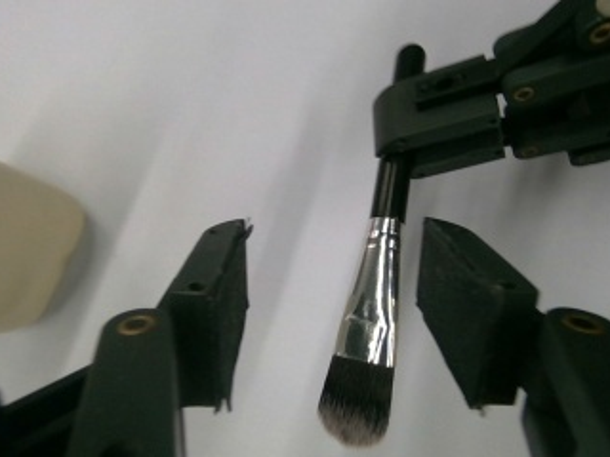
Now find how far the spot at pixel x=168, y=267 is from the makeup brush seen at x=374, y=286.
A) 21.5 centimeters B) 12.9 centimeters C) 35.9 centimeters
B) 12.9 centimeters
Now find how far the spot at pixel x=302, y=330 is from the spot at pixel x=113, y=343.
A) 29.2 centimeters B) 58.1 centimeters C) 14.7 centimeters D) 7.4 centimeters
C) 14.7 centimeters
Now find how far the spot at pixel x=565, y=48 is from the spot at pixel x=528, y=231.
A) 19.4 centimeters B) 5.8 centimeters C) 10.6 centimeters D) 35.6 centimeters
C) 10.6 centimeters
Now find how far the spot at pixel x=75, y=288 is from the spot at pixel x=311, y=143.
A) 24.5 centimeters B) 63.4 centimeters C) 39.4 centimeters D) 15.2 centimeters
D) 15.2 centimeters
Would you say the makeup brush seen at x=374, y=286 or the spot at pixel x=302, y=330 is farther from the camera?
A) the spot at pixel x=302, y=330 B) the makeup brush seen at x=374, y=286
A) the spot at pixel x=302, y=330
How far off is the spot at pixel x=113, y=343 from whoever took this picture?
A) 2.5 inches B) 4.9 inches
A) 2.5 inches
